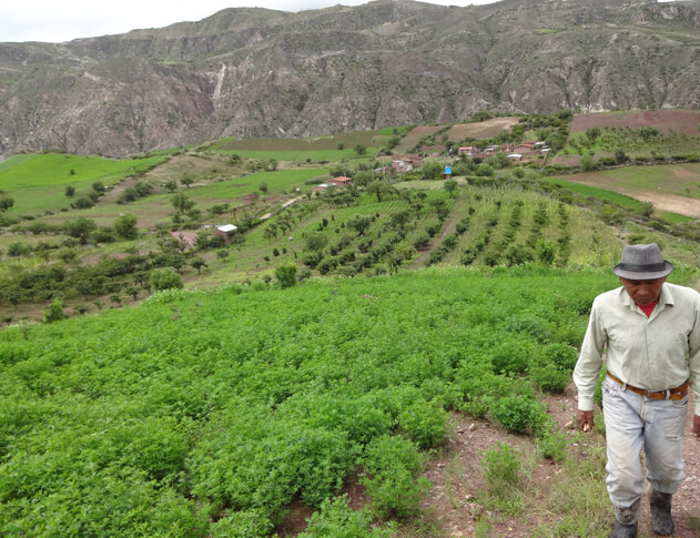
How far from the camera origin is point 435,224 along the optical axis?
58.5m

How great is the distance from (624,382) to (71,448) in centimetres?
709

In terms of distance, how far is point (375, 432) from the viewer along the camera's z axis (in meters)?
6.04

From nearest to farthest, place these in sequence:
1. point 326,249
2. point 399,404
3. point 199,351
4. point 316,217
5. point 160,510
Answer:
1. point 160,510
2. point 399,404
3. point 199,351
4. point 326,249
5. point 316,217

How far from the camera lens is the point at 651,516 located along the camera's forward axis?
164 inches

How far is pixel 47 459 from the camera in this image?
5.52 m

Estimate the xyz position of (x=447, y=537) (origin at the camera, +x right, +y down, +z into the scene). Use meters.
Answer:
(1.14, 3.12, 4.53)

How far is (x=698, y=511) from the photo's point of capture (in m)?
4.37

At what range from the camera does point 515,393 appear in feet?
23.3

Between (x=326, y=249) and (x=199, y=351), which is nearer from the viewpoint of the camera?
(x=199, y=351)

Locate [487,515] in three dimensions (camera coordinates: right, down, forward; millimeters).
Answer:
(1692, 3022, 4769)

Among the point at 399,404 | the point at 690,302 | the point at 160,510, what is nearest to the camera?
the point at 690,302

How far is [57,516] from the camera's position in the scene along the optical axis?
434 cm

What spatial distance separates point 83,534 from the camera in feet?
14.1

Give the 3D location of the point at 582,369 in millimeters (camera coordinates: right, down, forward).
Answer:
(2582, 1118, 4277)

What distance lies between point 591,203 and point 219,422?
67655mm

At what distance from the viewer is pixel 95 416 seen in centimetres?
681

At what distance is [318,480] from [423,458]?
5.12 feet

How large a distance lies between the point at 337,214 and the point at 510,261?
42010 millimetres

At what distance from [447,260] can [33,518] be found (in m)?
43.9

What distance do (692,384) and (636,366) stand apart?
25.0 inches

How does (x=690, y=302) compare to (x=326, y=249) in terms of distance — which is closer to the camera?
(x=690, y=302)

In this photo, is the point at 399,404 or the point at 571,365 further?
the point at 571,365
